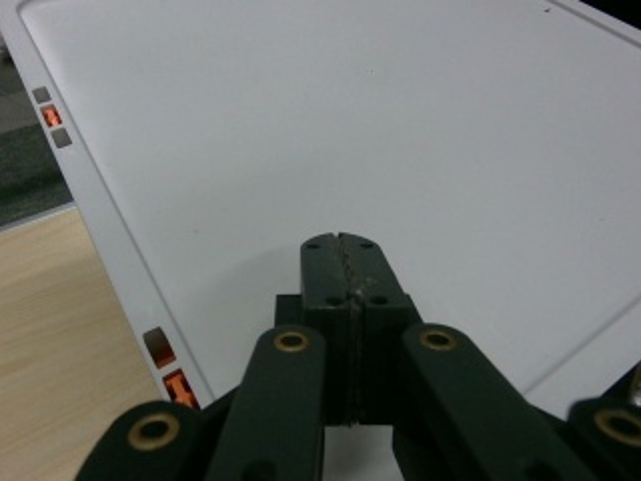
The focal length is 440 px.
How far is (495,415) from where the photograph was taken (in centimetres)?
5.5

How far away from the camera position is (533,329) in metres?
0.097

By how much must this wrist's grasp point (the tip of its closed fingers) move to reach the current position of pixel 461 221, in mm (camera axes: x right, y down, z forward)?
(36, -13, 14)

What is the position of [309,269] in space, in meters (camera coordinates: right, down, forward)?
(-0.002, 0.006, 0.088)

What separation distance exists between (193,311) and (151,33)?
0.481 feet

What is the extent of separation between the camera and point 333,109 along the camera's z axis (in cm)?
16.0

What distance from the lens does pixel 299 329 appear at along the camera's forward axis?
0.073m

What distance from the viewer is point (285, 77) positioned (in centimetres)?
17.2

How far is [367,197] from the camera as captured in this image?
0.419ft

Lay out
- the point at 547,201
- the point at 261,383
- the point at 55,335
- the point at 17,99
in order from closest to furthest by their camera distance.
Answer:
the point at 261,383
the point at 547,201
the point at 55,335
the point at 17,99

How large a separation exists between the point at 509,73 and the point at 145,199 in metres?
0.149

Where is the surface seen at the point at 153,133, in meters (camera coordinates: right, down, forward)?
(-0.058, -0.037, 0.149)

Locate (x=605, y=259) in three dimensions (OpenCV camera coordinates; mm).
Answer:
(82, 6, 128)

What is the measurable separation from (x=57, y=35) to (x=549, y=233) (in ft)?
0.674

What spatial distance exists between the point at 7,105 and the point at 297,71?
4.986 feet

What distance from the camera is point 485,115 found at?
0.164m

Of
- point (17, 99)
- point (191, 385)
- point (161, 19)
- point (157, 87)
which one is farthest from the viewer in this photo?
point (17, 99)

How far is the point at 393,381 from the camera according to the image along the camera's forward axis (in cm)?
7.8

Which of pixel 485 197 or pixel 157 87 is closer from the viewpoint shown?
pixel 485 197

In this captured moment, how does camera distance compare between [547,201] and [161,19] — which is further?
[161,19]

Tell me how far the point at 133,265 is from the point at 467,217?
0.095 metres

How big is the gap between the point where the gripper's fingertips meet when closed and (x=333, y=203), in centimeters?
2.1

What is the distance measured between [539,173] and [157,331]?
12.4 cm

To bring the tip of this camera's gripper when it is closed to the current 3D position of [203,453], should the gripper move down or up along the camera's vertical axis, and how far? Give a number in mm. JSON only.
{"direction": "down", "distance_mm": 20}

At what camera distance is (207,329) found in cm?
9.1

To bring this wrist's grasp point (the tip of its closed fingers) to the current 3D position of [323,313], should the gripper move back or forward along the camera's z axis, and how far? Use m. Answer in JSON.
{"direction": "back", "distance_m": 0.037}

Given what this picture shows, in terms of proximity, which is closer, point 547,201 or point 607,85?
point 547,201
